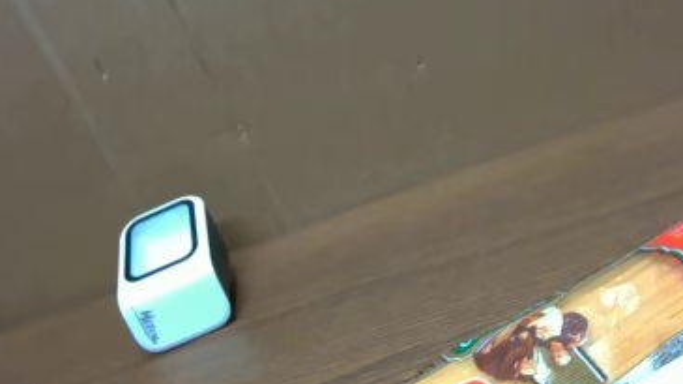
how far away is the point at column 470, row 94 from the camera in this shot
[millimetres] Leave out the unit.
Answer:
599
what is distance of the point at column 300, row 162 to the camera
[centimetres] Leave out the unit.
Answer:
63.8
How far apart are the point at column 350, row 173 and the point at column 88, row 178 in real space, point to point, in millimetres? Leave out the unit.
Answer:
285
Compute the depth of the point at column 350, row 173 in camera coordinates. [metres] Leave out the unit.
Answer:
0.639
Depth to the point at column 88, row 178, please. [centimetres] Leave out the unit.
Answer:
66.3
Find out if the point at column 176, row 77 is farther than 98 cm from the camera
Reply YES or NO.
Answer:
NO.
